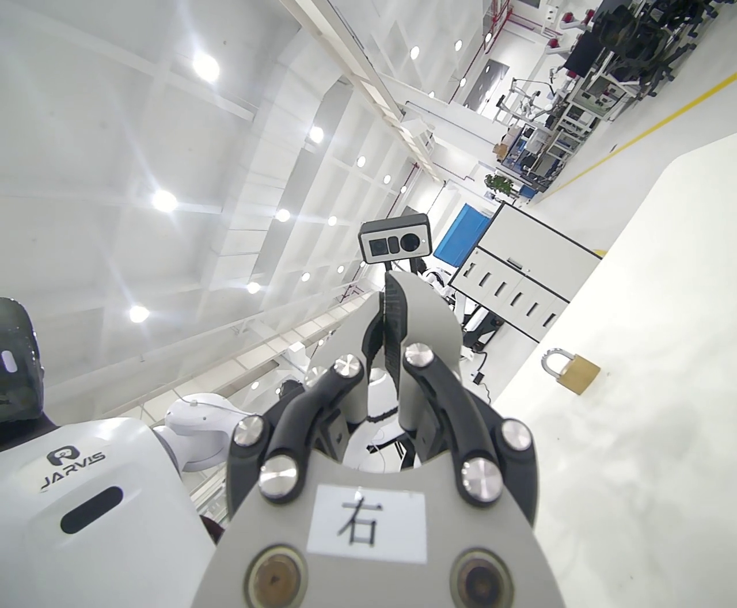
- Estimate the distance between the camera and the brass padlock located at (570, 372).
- 33.6cm
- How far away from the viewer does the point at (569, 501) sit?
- 25.4cm
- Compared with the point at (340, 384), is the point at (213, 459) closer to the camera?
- no
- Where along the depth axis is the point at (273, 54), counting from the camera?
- 320.5cm
